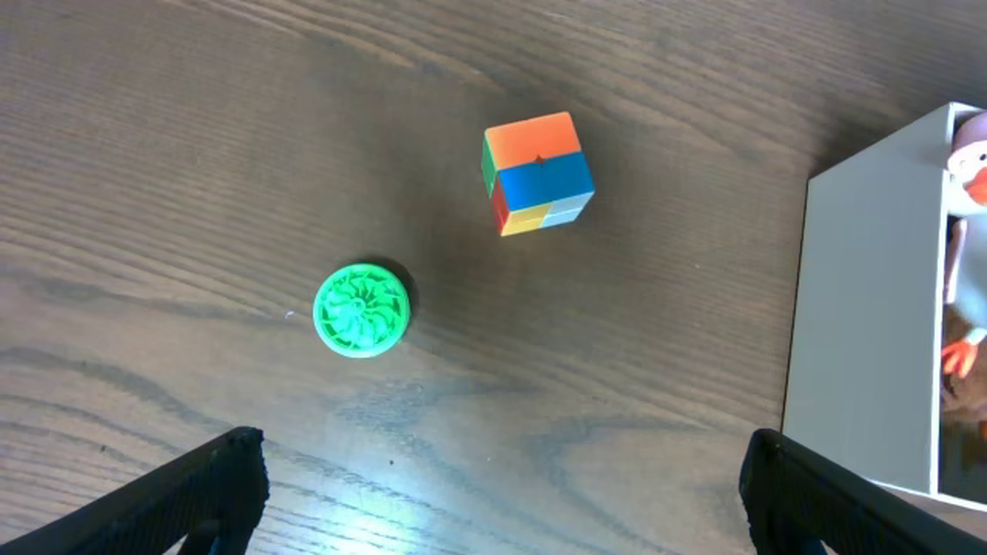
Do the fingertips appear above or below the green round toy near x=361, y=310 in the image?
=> below
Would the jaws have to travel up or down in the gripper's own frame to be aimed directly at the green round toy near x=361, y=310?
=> down
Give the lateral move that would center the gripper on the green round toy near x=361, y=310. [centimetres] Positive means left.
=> 7.3
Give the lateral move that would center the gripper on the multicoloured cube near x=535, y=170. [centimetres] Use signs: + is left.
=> -2.1
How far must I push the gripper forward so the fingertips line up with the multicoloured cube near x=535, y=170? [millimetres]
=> 197
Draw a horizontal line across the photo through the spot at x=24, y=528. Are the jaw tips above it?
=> yes
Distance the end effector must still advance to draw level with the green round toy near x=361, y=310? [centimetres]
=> 16.6
